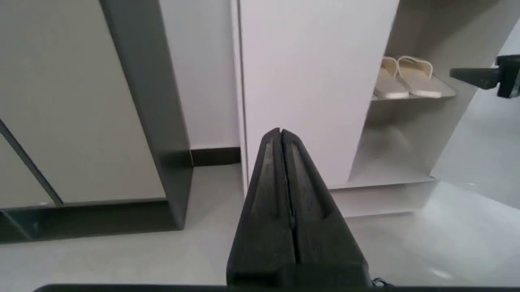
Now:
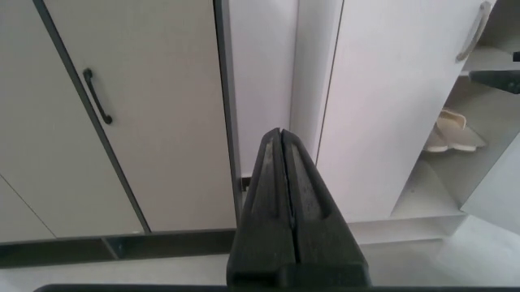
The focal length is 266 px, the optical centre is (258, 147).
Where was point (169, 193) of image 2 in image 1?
[69, 149]
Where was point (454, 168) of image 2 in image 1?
[422, 127]
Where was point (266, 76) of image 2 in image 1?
[199, 21]
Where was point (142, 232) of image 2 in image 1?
[52, 203]
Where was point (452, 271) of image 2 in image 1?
[424, 248]
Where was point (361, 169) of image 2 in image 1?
[303, 118]
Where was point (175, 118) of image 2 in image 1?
[46, 38]
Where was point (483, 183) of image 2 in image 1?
[452, 139]
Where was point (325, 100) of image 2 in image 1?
[236, 14]
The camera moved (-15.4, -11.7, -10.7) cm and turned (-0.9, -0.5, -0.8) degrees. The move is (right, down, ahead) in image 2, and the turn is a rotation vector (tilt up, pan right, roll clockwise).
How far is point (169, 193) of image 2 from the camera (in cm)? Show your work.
Match in image 1: (69, 149)
Lens distortion: small
Corrected for the turn = (69, 149) rotated by (0.9, 0.5, 0.8) degrees = (72, 142)
Parallax in x = 72 - 169 = -97 px
Pixels from centre = 72 - 258 = -186 px
Depth = (focal length * move right - pixels from centre * move ahead) / parallax = (266 * (-15.4) - (-186) * (-10.7)) / (-97) = (-4096.4 - 1990.2) / (-97) = -6086.6 / (-97) = 62.7 cm
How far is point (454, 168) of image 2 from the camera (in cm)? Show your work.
Match in image 1: (422, 127)
Lens distortion: small
Corrected for the turn = (422, 127) rotated by (0.9, 0.5, 0.8) degrees = (426, 125)
Parallax in y = 125 - 168 = -43 px
Pixels from centre = 125 - 147 = -22 px
Depth = (focal length * move down - pixels from centre * move ahead) / parallax = (266 * (-11.7) - (-22) * (-10.7)) / (-43) = (-3112.2 - 235.4) / (-43) = -3347.6 / (-43) = 77.9 cm
